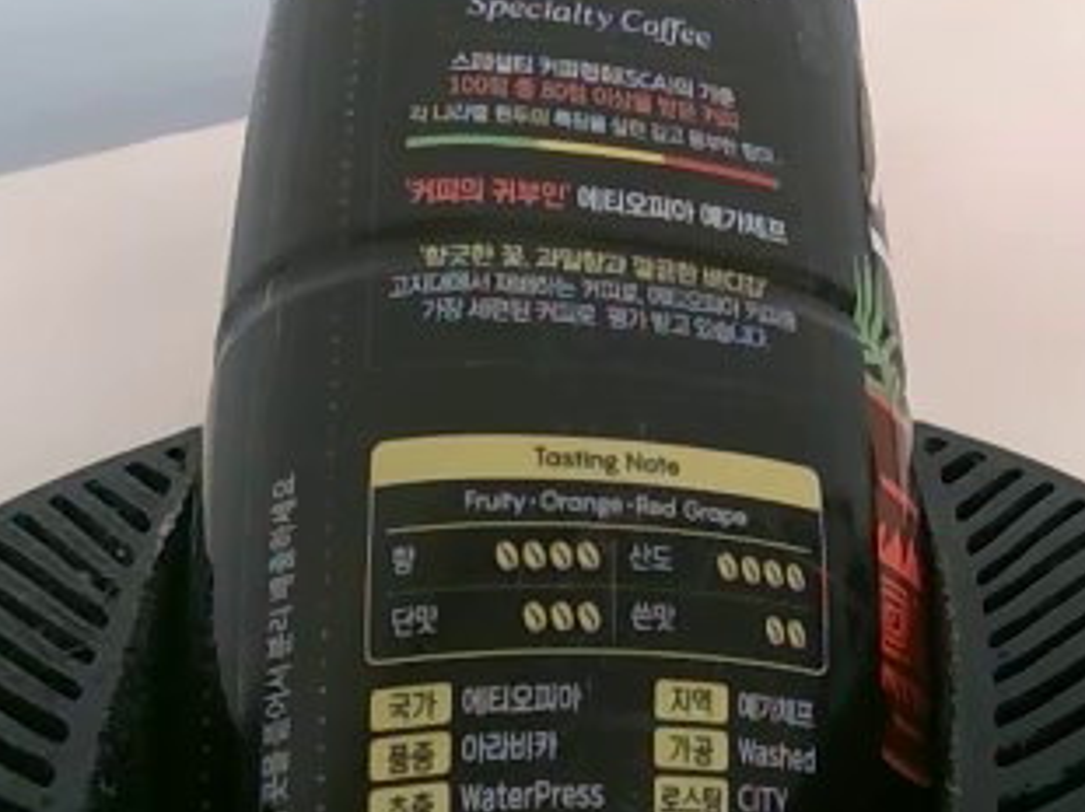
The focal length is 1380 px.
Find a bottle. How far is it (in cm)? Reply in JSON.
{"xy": [547, 803], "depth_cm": 8.4}
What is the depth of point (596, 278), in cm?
9.7
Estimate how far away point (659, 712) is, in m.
0.09
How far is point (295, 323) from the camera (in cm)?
9.7
